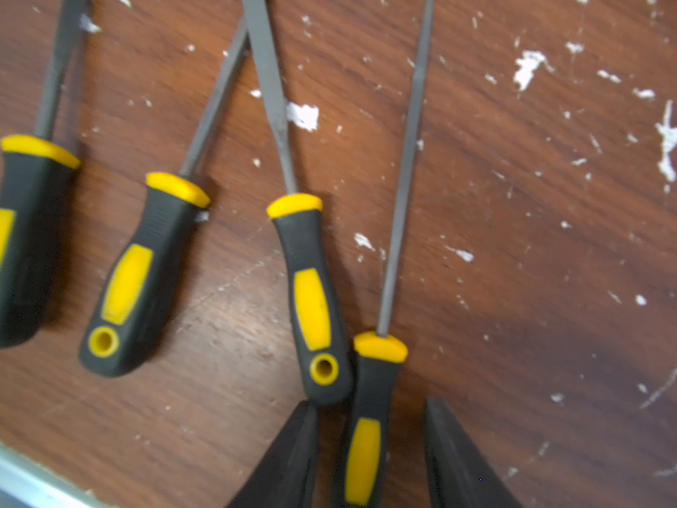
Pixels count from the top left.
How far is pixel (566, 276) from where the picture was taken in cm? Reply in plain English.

Close to 10 centimetres.

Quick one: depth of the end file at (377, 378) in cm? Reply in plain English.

About 9 centimetres from the camera.

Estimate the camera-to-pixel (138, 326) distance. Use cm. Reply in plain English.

9 centimetres.

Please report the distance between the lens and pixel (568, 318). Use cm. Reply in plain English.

Looks like 10 centimetres.

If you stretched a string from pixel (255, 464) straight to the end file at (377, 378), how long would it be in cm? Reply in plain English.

I get 5 centimetres.

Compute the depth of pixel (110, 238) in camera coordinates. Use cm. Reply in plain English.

Around 11 centimetres.

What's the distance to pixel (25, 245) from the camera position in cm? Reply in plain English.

Approximately 10 centimetres.

